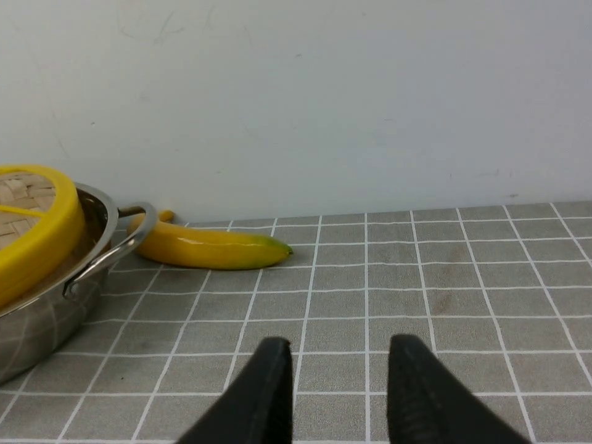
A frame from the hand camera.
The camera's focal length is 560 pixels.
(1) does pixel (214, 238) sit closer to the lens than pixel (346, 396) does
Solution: no
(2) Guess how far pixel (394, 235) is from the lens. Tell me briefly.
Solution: Pixel (394, 235) appears at a camera distance of 54.0 cm.
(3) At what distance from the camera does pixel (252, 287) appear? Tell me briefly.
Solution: From where the picture was taken, pixel (252, 287) is about 48.3 cm away.
